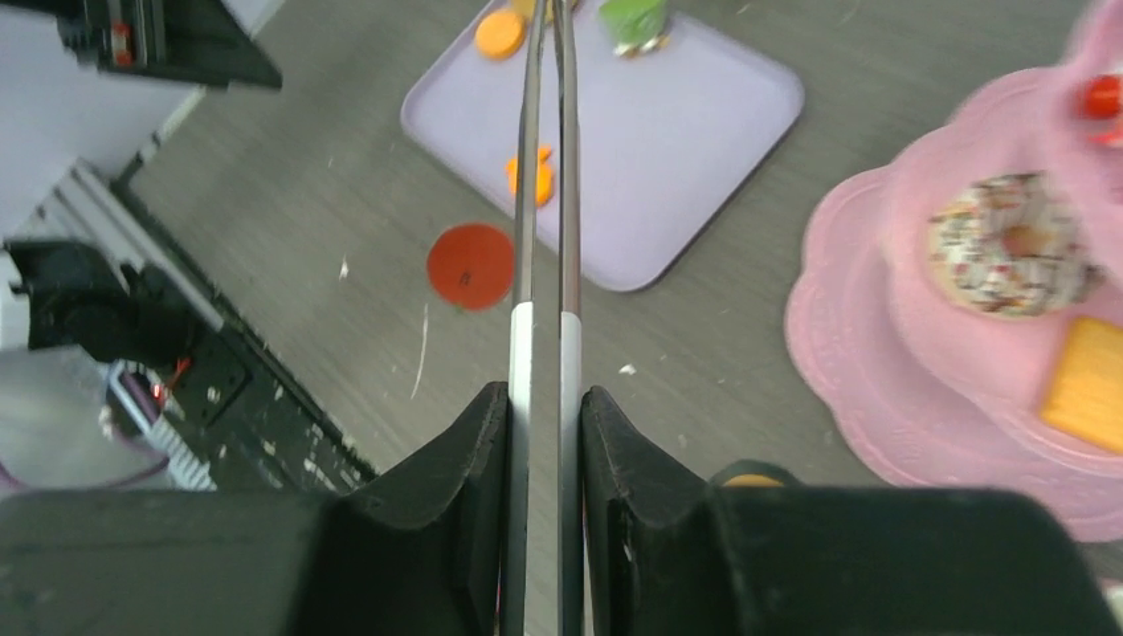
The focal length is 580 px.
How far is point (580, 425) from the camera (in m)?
0.125
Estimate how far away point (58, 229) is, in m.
0.654
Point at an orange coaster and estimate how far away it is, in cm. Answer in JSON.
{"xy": [469, 264], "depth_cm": 49.0}
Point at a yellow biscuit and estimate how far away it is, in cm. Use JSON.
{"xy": [1082, 410], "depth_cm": 24.5}
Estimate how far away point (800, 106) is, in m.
0.433
